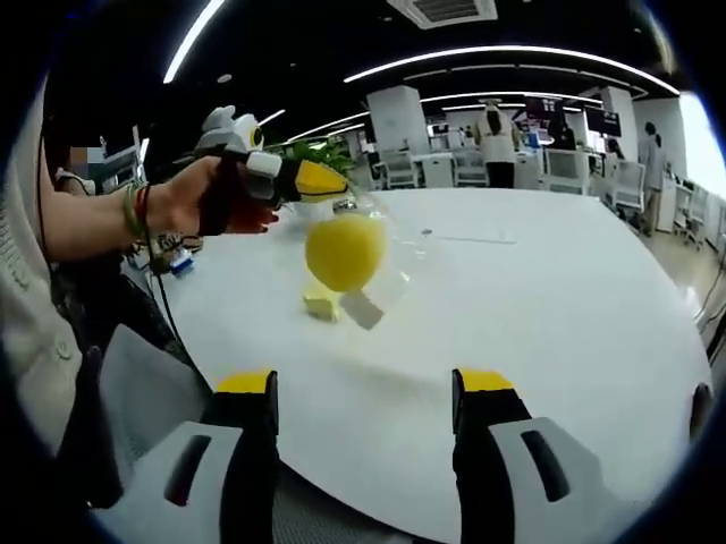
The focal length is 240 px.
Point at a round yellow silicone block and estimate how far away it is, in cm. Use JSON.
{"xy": [346, 244], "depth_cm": 21.8}
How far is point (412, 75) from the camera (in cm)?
406.7
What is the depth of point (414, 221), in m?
0.744
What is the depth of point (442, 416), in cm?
20.6
